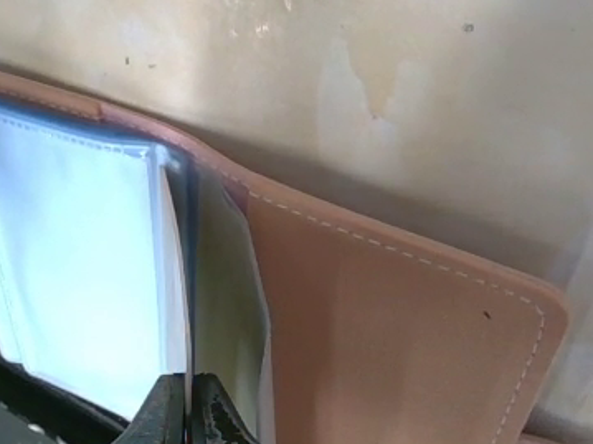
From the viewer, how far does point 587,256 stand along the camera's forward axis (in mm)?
119

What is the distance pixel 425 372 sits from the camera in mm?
138

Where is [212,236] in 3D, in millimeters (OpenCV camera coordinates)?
(-18, 3, 147)

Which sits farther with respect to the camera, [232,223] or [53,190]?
[53,190]

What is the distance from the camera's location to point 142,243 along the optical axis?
0.16 metres

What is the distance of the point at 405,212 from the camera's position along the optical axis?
0.13m

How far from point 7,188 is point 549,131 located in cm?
12.3

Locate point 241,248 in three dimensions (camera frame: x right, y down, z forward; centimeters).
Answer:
(-1.1, 0.5, 14.5)

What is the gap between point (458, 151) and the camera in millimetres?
120

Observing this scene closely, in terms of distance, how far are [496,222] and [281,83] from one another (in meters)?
0.04

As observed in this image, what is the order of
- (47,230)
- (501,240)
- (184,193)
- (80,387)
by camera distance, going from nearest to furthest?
(501,240), (184,193), (47,230), (80,387)

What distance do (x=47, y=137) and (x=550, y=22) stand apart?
104 mm

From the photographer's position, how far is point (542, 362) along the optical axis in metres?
0.13

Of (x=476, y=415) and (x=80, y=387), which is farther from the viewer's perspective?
(x=80, y=387)

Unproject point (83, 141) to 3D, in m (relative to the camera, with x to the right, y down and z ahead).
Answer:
(-0.046, -0.017, 0.152)

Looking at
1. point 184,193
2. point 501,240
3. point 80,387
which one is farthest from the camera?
point 80,387

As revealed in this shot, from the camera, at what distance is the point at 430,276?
12.9 cm

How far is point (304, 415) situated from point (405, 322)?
0.04 metres

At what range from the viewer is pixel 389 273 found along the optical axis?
5.17 inches

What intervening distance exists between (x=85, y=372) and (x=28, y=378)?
0.276 feet

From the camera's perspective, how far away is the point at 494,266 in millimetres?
126
